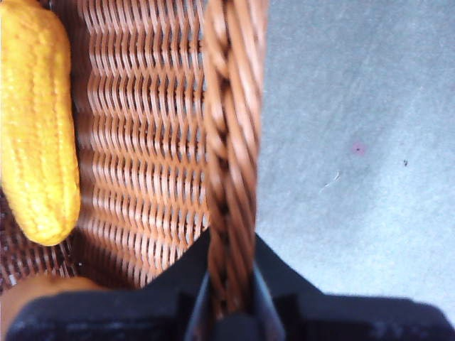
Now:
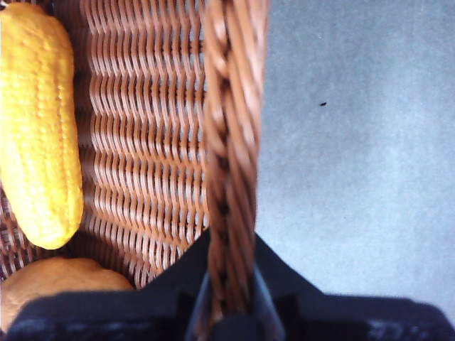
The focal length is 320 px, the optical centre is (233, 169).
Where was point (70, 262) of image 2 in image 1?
hidden
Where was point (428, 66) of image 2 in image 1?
out of view
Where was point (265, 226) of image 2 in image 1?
[363, 277]
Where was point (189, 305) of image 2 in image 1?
on the gripper
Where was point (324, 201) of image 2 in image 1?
[436, 268]
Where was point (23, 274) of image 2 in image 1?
hidden
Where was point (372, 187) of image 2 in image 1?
out of view
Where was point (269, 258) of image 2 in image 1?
on the gripper
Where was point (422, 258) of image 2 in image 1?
out of view
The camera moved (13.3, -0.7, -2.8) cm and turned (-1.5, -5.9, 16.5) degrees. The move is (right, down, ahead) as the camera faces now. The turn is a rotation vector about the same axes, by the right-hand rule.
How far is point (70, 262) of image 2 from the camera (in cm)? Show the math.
In image 1: hidden, so can't triangulate
Depth by eye ≈ 21.5 cm
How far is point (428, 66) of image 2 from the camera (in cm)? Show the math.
In image 1: out of view, so can't triangulate
Depth by eye ≈ 23.9 cm
